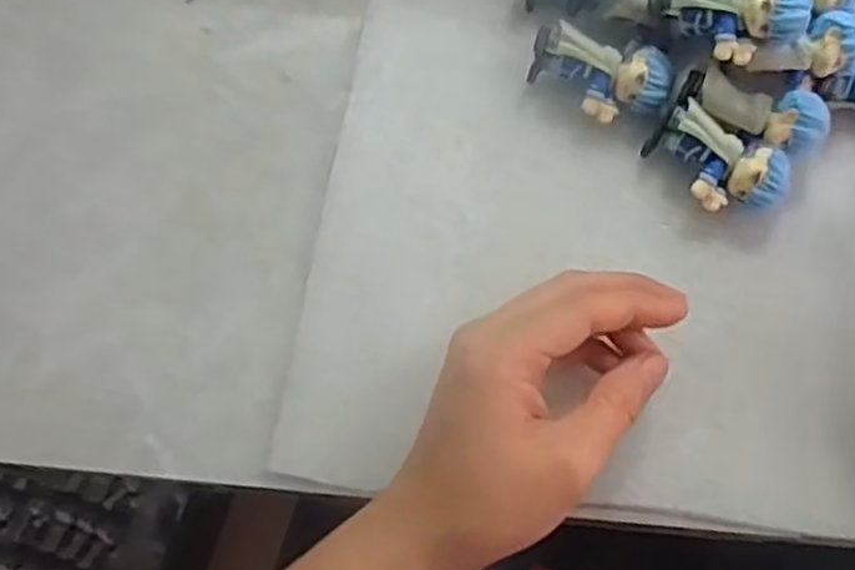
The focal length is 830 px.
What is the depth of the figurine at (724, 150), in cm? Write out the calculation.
Endpoints: (655, 128), (779, 201)
True size ≈ 6.2 cm
Size in pixels = √((779 - 655)² + (201 - 128)²) = 144 px
Distance from the camera = focal length · true size / size in pixels = 830 · 6.2 / 144 = 35.7 cm
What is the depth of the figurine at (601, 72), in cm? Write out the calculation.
Endpoints: (533, 57), (670, 96)
True size ≈ 6.3 cm
Size in pixels = √((670 - 533)² + (96 - 57)²) = 142 px
Distance from the camera = focal length · true size / size in pixels = 830 · 6.3 / 142 = 36.8 cm
